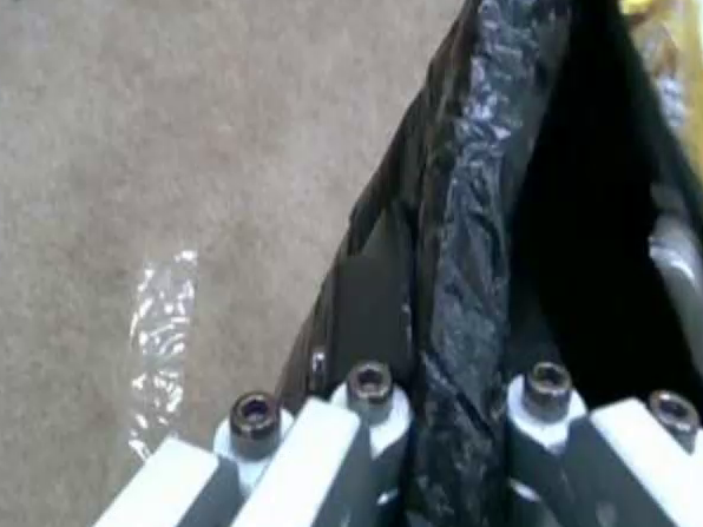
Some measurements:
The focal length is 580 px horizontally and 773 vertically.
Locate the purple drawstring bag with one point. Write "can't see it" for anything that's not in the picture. can't see it
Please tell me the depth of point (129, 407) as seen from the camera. 41.7 centimeters.
